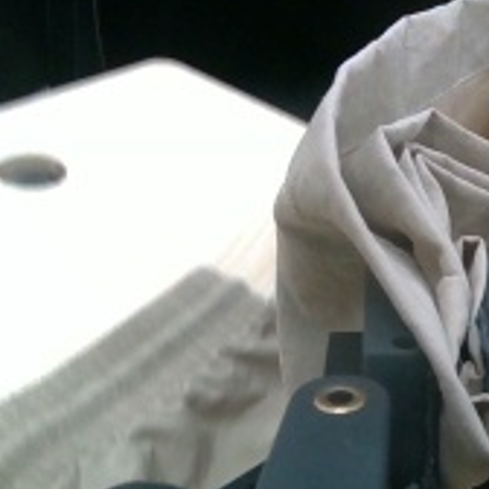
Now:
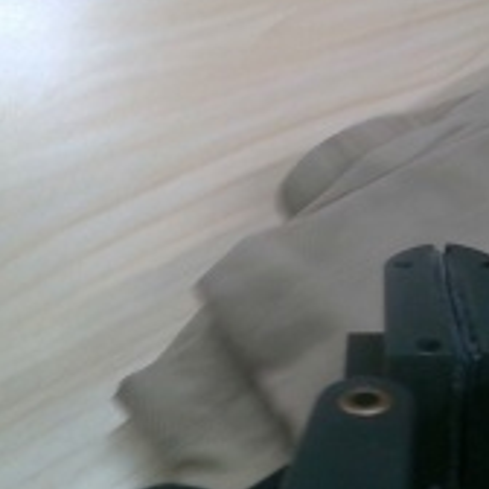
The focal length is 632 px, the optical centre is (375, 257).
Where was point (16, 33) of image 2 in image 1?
out of view
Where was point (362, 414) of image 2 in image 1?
on the gripper
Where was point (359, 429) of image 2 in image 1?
on the gripper
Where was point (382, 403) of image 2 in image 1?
on the gripper
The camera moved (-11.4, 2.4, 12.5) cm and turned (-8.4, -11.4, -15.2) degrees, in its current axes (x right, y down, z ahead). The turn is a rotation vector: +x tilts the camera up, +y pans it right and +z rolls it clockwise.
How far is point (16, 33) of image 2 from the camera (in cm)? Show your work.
In image 1: out of view, so can't triangulate
Depth by eye ≈ 22.5 cm
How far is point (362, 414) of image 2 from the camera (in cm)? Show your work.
In image 1: it moves with the camera, so can't triangulate
Depth by eye ≈ 6.9 cm
